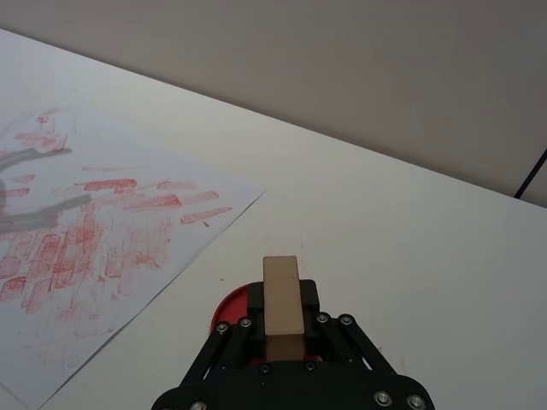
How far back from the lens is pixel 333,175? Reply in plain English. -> That's 311 millimetres.
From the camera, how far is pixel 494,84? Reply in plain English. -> Looks like 273 millimetres.
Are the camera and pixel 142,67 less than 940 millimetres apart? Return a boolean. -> True
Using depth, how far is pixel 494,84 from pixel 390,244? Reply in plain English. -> Looks like 161 millimetres.
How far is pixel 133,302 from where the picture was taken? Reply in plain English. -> Roughly 201 millimetres.
